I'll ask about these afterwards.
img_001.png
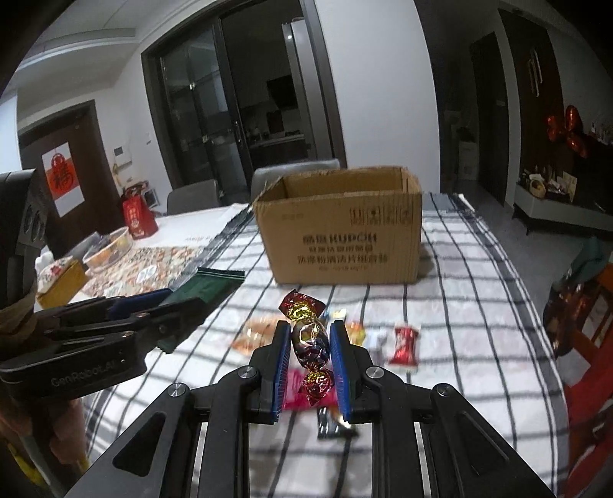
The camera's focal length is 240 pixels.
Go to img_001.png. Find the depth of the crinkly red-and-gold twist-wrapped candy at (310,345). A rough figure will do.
4 inches
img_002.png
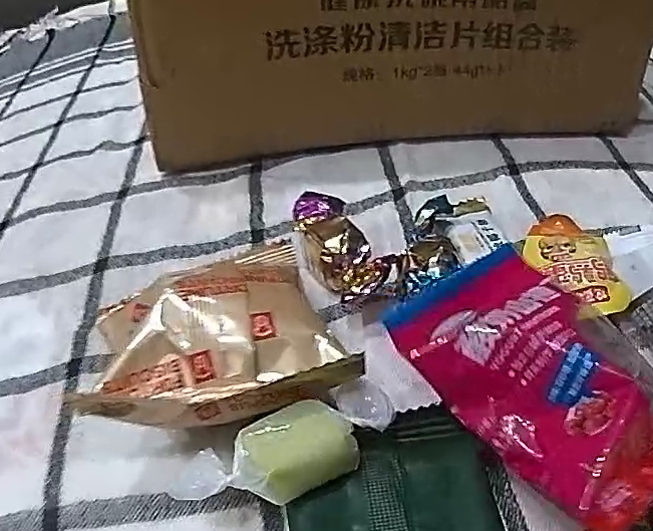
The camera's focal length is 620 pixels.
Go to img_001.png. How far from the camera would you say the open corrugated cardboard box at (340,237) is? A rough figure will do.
13 inches
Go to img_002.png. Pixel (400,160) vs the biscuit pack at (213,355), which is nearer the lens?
the biscuit pack at (213,355)
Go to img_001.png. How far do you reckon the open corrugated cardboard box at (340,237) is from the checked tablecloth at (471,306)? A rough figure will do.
9 inches
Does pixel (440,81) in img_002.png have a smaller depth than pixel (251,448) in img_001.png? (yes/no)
no
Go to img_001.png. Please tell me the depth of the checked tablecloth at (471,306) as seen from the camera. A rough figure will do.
11 inches
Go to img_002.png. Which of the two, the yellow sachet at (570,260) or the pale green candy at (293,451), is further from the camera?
the yellow sachet
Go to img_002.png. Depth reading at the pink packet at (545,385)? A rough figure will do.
5 inches
